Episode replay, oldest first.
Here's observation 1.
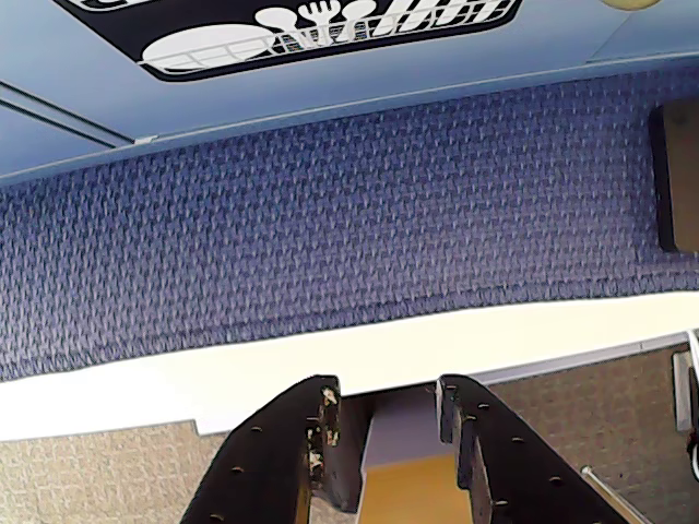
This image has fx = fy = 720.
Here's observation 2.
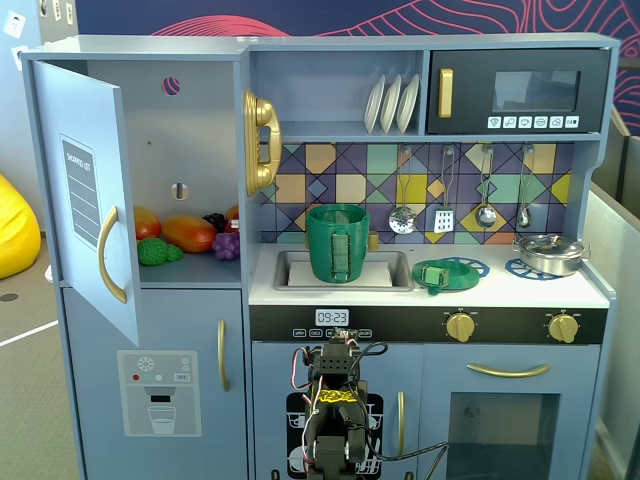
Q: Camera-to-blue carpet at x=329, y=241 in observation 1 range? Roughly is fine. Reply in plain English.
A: Close to 317mm.
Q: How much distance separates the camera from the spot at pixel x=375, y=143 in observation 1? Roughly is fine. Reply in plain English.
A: Roughly 312mm from the viewpoint.
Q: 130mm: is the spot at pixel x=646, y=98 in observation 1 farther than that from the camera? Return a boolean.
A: True
